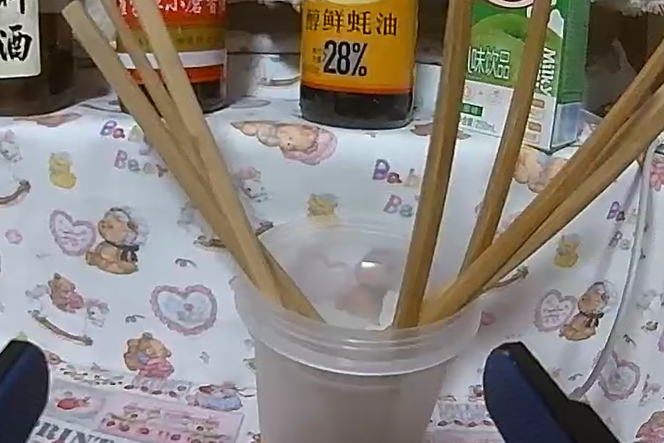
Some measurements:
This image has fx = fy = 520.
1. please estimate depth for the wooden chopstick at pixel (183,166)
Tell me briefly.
The estimated depth of the wooden chopstick at pixel (183,166) from the camera is 17 centimeters.
